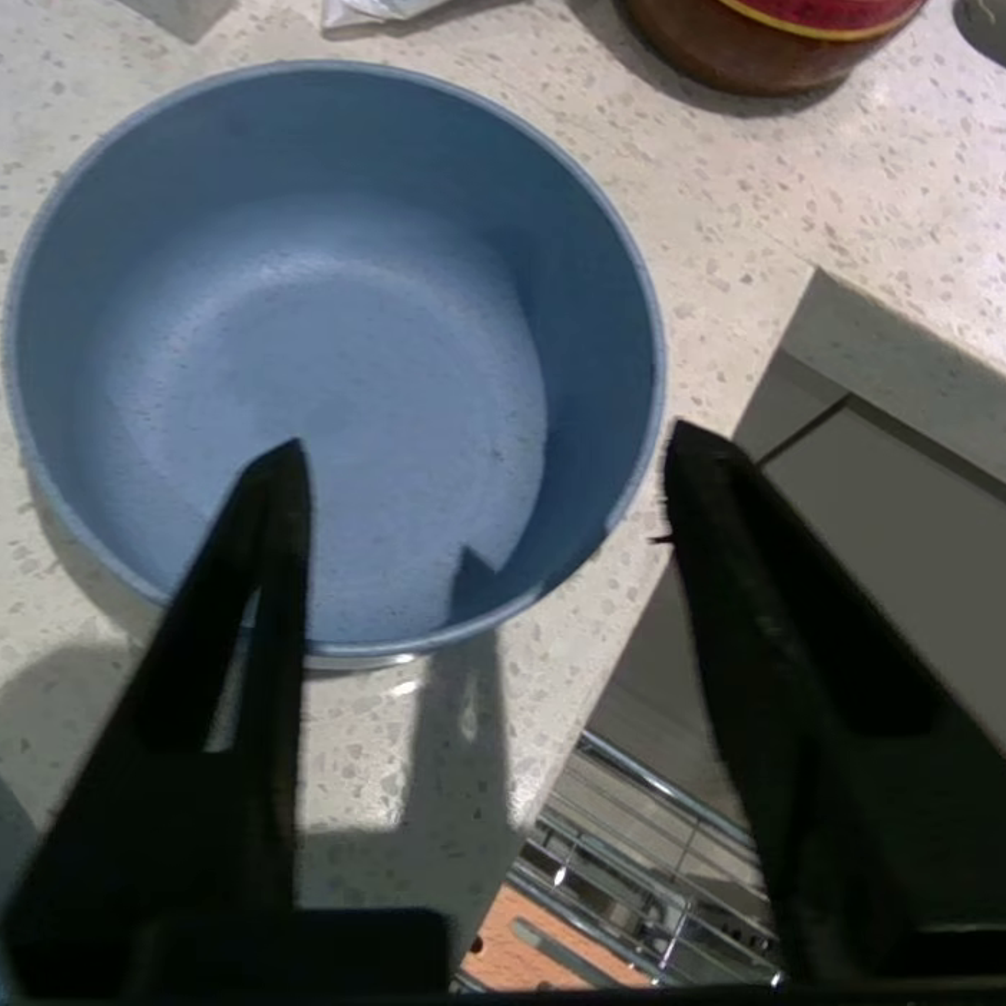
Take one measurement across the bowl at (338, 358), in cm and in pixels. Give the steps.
Physical span ≈ 12.4 cm
Edges: (26, 236), (642, 477)
Apparent span = √((642 − 26)² + (477 − 236)²) = 661 px
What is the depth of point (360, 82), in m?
0.191
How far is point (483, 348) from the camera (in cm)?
22.1
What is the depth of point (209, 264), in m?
0.213
